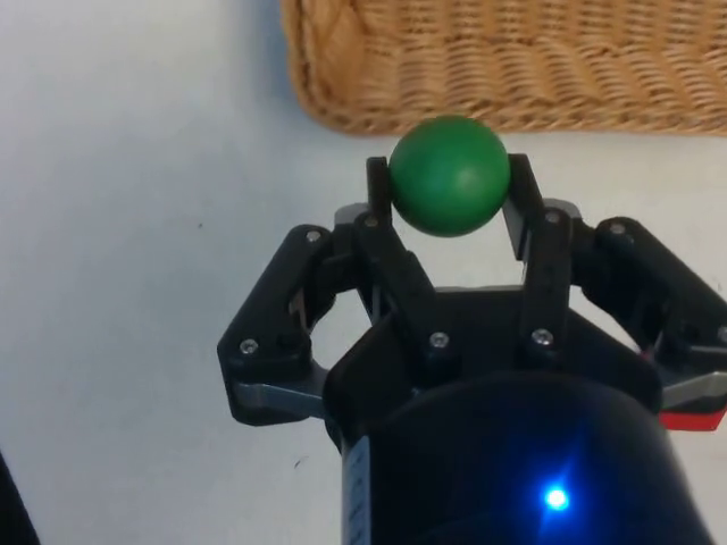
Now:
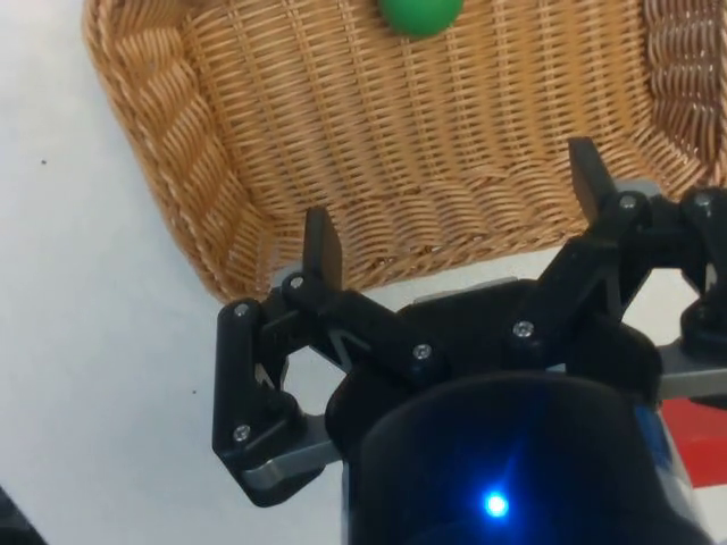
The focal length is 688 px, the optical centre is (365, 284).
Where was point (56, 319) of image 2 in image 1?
[67, 91]
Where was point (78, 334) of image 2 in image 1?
[89, 117]
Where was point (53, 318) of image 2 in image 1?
[65, 89]
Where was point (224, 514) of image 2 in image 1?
[186, 370]
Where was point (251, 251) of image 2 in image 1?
[343, 58]
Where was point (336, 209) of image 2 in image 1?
[440, 40]
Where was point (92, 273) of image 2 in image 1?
[130, 44]
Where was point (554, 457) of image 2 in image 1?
on the gripper
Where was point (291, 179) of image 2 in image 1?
out of view
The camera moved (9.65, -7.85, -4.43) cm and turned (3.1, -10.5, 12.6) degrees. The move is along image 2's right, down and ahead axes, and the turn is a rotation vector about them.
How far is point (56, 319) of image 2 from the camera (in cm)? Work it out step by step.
Same point in image 1: (67, 91)
Lens distortion: small
Without the rotation = (67, 91) rotated by (-3.1, 10.5, -12.6) degrees = (181, 192)
Shift in y = 192 - 319 = -127 px
Pixels from centre = 192 - 284 = -92 px
Depth = (focal length × move down - pixels from centre × move ahead) / shift = (688 × (-7.85) - (-92) × (-4.43)) / (-127) = (-5400.8 - 407.56) / (-127) = -5808.36 / (-127) = 45.7 cm
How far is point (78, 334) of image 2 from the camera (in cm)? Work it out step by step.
Same point in image 1: (89, 117)
Lens distortion: small
Without the rotation = (89, 117) rotated by (-3.1, 10.5, -12.6) degrees = (204, 211)
Shift in x = 204 - 78 = 126 px
Pixels from centre = 204 - 365 = -161 px
Depth = (focal length × move right - pixels from centre × move ahead) / shift = (688 × 9.65 - (-161) × (-4.43)) / 126 = (6639.2 - 713.23) / 126 = 5925.97 / 126 = 47.0 cm
